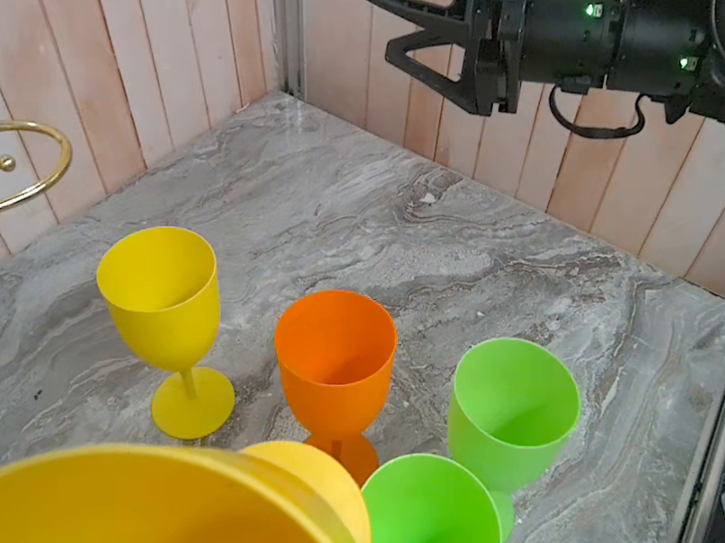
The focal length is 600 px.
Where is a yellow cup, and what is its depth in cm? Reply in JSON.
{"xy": [161, 267], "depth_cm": 47.4}
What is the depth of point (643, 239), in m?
0.79
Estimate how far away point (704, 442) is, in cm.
57.4
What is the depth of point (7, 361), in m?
0.58
